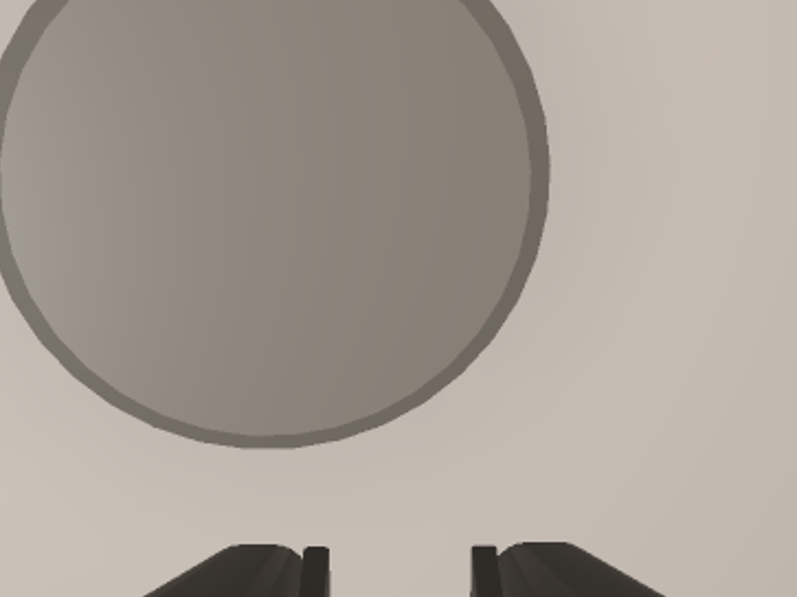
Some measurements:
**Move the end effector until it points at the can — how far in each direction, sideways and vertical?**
Left 1.9 centimeters; up 0.8 centimeters.

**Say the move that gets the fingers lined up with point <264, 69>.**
Left 1.9 centimeters; up 2.2 centimeters.

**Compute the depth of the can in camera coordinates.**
15.5 centimeters.

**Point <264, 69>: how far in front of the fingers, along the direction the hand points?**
8.3 centimeters.

